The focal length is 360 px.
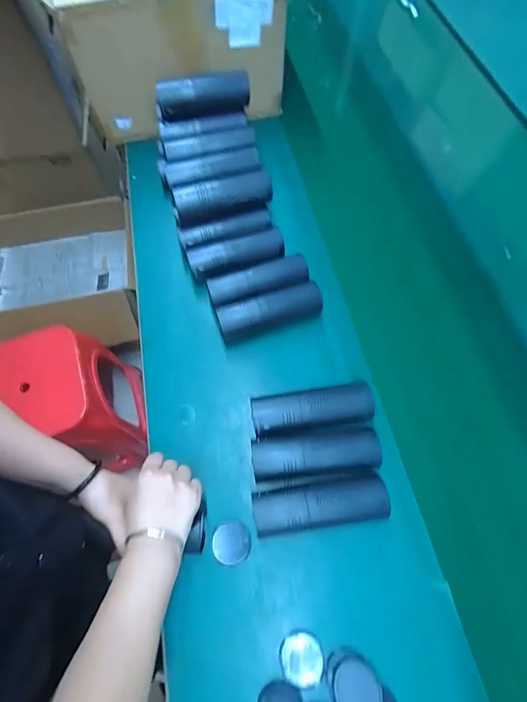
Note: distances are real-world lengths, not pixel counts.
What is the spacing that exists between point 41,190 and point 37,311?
501mm

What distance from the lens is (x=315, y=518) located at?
0.434 metres

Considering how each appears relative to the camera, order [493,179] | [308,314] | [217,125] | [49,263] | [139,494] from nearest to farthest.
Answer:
1. [139,494]
2. [308,314]
3. [217,125]
4. [49,263]
5. [493,179]

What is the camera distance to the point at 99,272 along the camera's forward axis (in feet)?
3.894

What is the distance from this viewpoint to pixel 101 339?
3.395ft

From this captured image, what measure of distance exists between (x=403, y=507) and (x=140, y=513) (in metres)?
0.341

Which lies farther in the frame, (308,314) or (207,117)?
(207,117)

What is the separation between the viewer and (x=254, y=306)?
0.552m

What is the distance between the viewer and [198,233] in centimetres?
61.5

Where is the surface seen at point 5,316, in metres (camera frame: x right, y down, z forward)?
(-0.734, -0.099, 0.972)

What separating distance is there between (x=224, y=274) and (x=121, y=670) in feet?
1.588

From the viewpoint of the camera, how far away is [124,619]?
0.983 feet

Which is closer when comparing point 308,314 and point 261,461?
point 261,461

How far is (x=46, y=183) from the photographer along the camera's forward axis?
1181mm

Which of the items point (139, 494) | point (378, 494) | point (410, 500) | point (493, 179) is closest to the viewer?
point (139, 494)

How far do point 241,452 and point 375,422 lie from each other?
0.200 meters

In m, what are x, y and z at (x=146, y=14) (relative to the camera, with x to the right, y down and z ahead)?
(-0.197, -0.565, 0.591)

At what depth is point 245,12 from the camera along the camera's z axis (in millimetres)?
629

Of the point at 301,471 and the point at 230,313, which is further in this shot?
the point at 230,313

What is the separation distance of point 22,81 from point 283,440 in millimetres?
1169

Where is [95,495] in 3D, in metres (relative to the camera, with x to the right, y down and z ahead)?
(-0.198, 0.169, 0.409)

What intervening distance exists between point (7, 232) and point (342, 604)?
141.0cm

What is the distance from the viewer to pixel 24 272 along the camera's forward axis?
116.0 centimetres
